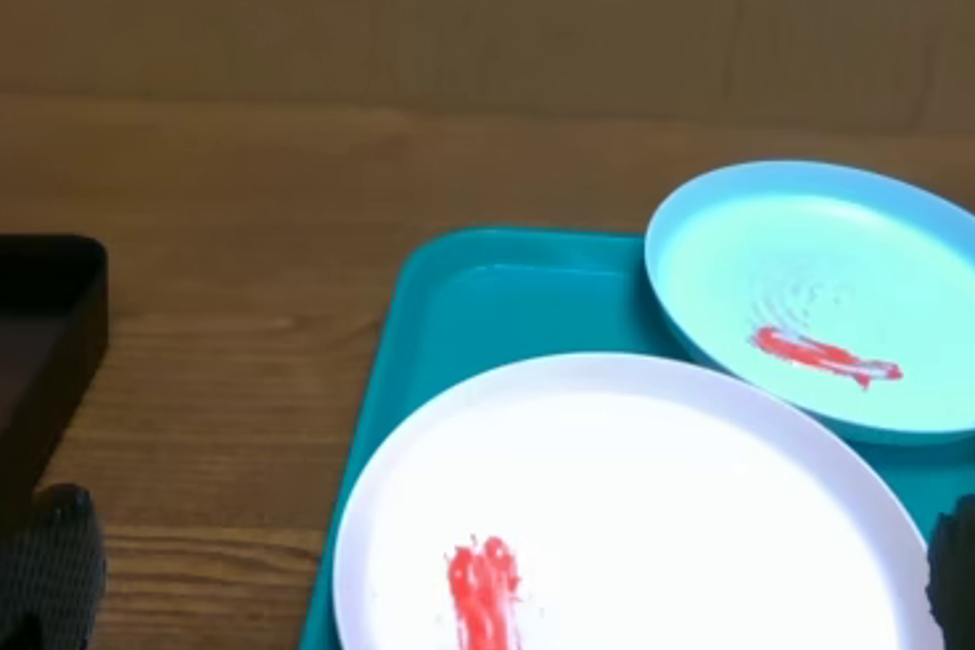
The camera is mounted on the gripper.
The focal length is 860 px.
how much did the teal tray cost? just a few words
can't tell from a photo
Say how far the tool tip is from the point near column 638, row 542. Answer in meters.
0.211 meters, roughly.
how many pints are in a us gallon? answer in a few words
8 pints
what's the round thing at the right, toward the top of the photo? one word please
plate
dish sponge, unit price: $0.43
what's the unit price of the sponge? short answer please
$0.43 each
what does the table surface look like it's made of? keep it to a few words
wood, by the look of it
